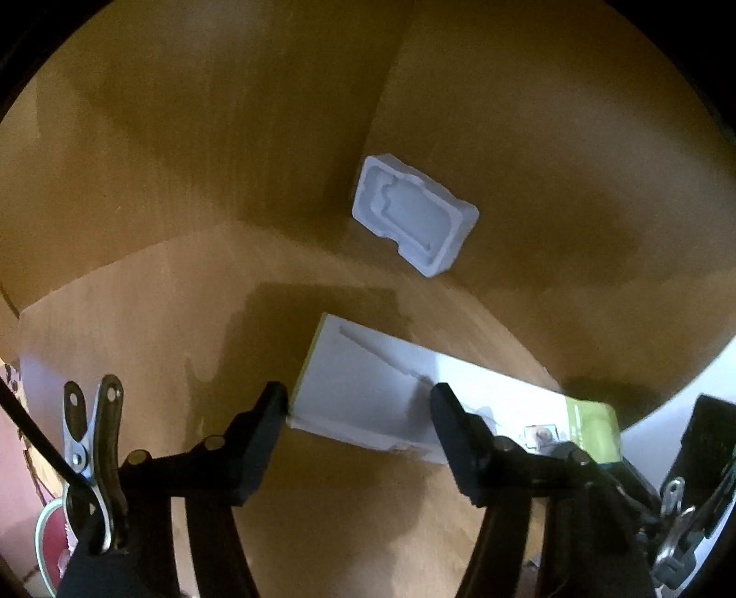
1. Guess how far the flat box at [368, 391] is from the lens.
128 mm.
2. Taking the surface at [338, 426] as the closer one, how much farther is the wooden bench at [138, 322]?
26 mm.
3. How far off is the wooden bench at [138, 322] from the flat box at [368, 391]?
152 mm.
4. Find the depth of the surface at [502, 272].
224 mm.
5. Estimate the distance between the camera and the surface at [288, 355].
165 mm.
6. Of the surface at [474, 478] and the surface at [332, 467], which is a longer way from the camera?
The surface at [332, 467].
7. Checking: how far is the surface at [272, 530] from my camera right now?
99 mm.
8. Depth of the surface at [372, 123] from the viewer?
249 mm.
